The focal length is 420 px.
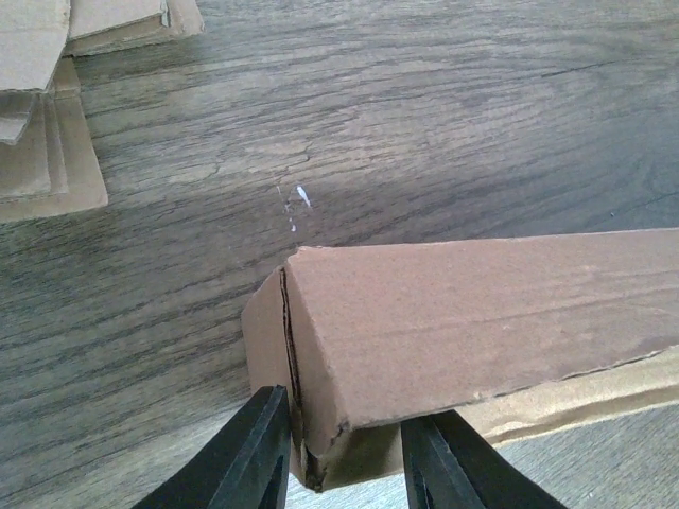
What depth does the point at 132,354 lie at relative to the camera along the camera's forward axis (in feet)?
0.546

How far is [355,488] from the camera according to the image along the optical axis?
18.2cm

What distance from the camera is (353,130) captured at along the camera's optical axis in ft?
0.725

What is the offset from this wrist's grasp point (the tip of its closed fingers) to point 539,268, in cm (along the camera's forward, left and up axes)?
(1.8, -5.3, 3.2)

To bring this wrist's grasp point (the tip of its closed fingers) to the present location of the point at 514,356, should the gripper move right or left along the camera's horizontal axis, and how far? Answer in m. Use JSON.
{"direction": "right", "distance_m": 0.035}

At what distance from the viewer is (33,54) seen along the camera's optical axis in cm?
14.6

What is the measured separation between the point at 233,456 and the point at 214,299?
0.127 m

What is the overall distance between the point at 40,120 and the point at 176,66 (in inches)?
2.64

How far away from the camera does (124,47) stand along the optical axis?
176mm

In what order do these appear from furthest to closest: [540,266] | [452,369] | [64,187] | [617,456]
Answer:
[617,456], [64,187], [540,266], [452,369]

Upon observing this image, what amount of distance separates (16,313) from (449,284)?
0.162 m

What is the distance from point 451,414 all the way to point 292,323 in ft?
0.137

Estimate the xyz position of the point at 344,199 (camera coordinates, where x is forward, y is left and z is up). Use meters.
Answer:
(0.210, 0.000, 0.029)

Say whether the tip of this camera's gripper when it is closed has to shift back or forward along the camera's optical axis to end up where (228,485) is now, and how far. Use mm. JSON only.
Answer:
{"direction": "back", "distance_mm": 40}

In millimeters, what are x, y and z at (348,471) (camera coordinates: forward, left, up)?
(98, -1, -51)

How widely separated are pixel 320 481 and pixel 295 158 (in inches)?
5.98

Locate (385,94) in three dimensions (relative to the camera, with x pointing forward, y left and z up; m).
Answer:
(0.232, -0.023, 0.091)

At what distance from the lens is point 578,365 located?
87 mm

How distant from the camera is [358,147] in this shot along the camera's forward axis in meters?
0.219

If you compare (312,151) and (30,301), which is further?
(312,151)

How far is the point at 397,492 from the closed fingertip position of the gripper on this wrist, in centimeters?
11.9

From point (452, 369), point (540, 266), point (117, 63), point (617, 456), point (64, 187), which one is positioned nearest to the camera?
point (452, 369)

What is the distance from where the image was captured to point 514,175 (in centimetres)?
24.8

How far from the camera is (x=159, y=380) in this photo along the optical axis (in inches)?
6.60

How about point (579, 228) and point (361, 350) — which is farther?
point (579, 228)

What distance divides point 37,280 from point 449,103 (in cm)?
22.5

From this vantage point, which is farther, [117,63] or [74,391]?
[117,63]
